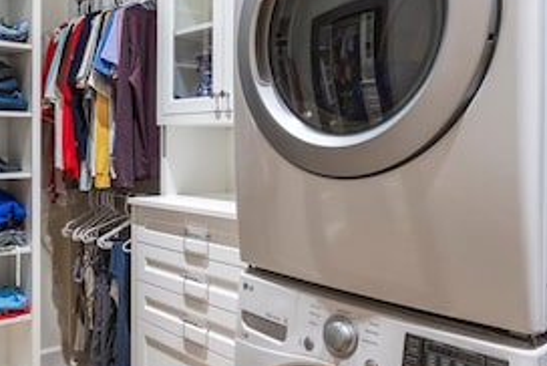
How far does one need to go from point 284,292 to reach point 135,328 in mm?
1078

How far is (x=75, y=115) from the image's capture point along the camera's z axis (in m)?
2.19

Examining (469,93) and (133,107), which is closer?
(469,93)

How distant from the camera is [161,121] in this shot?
2006mm

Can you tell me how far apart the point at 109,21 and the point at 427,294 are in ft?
5.63

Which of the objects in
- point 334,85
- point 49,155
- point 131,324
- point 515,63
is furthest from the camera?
point 49,155

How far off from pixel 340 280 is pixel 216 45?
3.33 ft

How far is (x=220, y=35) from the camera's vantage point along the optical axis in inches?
68.6

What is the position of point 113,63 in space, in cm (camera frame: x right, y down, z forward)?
(-64, -47, 204)

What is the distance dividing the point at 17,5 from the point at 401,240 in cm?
212

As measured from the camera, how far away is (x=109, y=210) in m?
2.49

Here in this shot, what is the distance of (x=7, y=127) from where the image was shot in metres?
2.35

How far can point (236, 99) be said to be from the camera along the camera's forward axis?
1.15 m

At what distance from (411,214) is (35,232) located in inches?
70.3

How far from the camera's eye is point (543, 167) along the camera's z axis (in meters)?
0.84

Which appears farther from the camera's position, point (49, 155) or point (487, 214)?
point (49, 155)

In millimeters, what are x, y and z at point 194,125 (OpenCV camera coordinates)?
(-321, -225, 2076)

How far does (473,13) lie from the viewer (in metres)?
0.83

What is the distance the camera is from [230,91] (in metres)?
1.73

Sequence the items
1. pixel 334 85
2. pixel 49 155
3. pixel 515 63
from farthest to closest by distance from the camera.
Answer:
pixel 49 155, pixel 334 85, pixel 515 63

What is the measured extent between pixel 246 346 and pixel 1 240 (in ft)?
4.84

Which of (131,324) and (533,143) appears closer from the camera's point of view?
(533,143)

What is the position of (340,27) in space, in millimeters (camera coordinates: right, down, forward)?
(115, -291, 1027)
